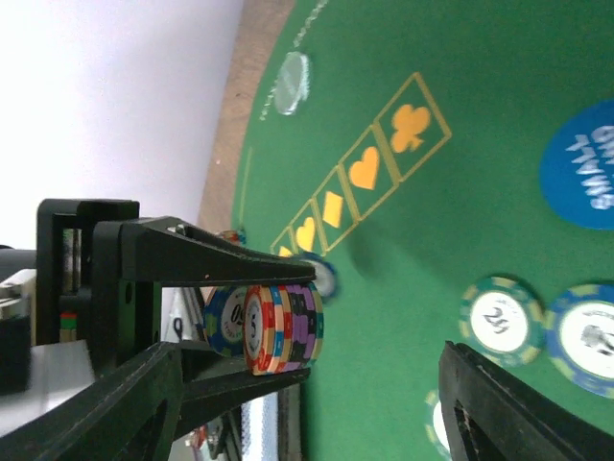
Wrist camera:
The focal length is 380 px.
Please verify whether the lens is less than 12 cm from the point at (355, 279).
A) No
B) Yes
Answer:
A
